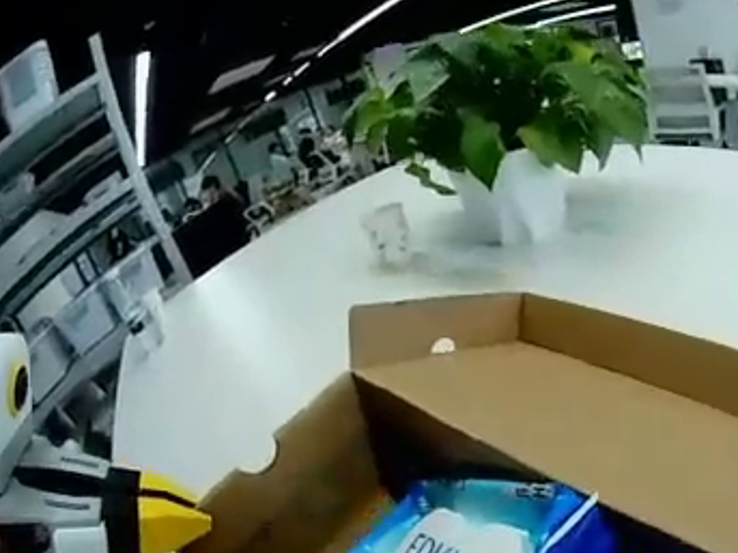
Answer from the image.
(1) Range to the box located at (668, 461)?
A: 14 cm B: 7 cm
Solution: A: 14 cm
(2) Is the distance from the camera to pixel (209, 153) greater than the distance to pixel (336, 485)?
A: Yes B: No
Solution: A: Yes
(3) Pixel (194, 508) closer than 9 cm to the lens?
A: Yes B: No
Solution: B: No
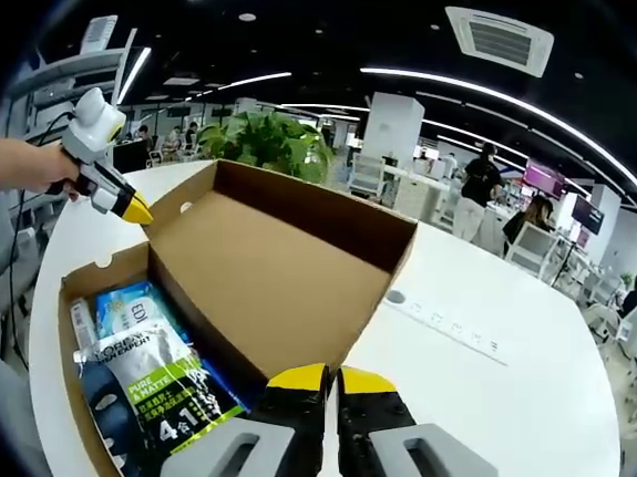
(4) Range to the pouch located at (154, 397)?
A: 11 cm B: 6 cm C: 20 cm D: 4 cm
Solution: A: 11 cm
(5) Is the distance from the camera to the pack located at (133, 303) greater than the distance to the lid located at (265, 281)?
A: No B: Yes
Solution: B: Yes
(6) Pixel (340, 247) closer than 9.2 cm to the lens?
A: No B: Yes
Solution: A: No
